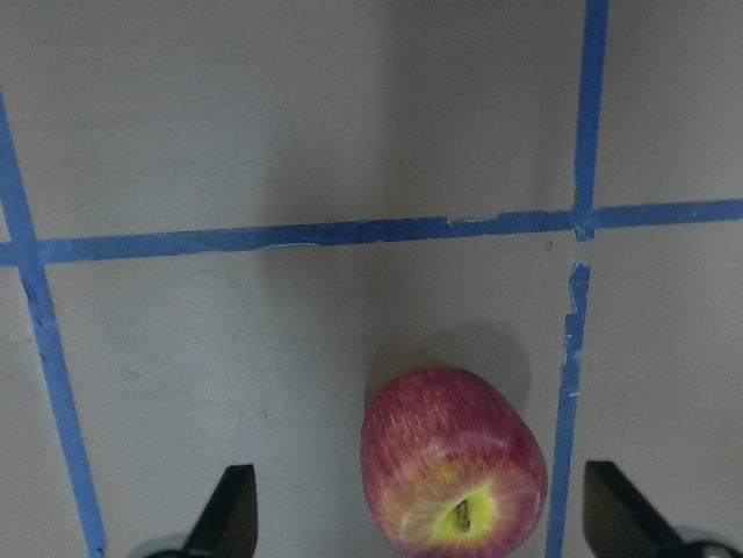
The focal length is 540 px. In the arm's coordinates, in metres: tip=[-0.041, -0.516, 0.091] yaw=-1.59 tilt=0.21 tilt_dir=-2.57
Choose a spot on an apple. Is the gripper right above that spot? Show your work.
Apple: pixel (455, 470)
Spot straight below the gripper: (377, 346)
Gap right in the image ≈ 0.020 m
Gap up in the image ≈ -0.023 m
Image right, in the arm's axes = (cos(yaw), sin(yaw)) = (cos(-1.59), sin(-1.59)) = (-0.019, -1.000)
Image up, in the arm's axes = (-sin(yaw), cos(yaw)) = (1.000, -0.019)
Move = gap right × image right + gap up × image up = 0.020 × (-0.019, -1.000) + (-0.023) × (1.000, -0.019) = (-0.023, -0.020) m
Goal = tip + move = (-0.041, -0.516) + (-0.023, -0.020) = (-0.064, -0.536) m
Length of the move = √((-0.023)² + (-0.020)²) = 0.030 m
Lined up (within 0.02 m)? 0.030 ≥ 0.02, so no
